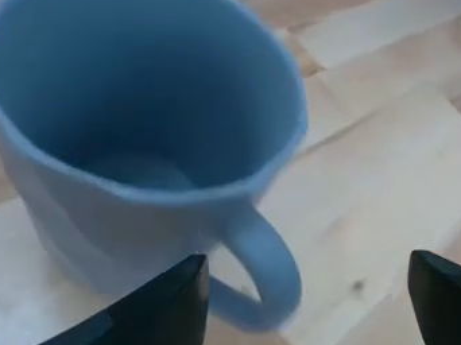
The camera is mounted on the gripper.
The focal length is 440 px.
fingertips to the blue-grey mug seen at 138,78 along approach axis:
7.4 centimetres.
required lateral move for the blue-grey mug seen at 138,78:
Left.
